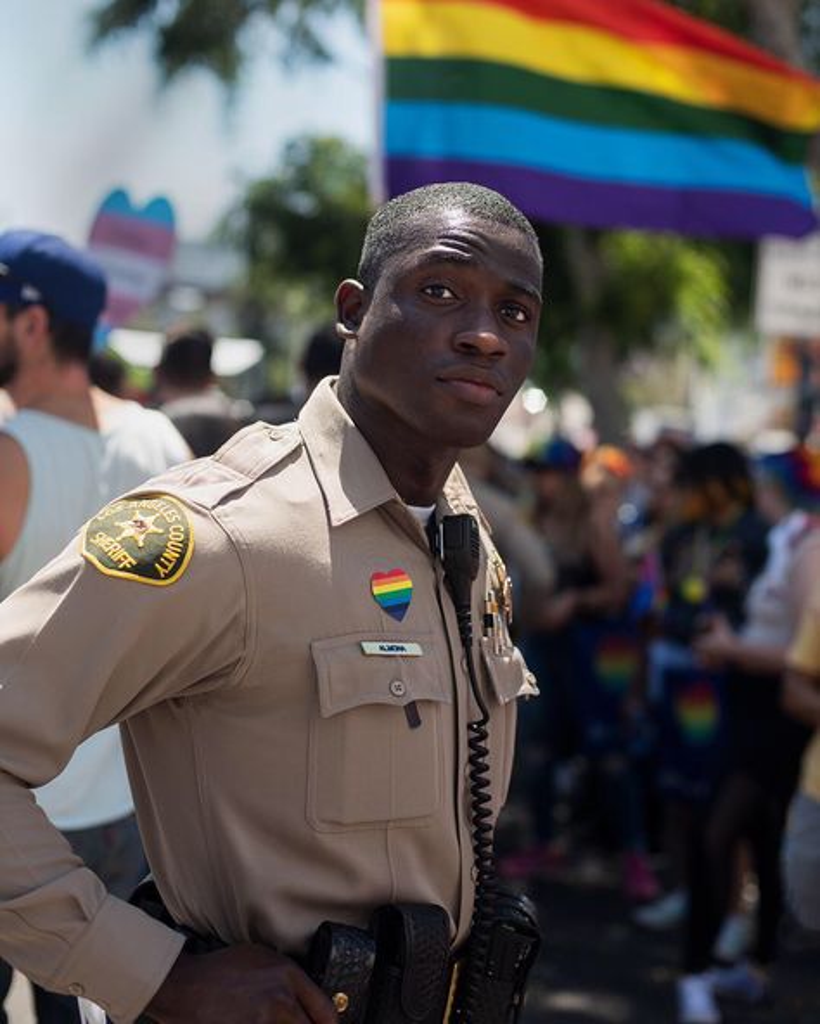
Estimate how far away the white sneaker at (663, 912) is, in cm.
665.6
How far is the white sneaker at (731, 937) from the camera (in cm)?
587.5
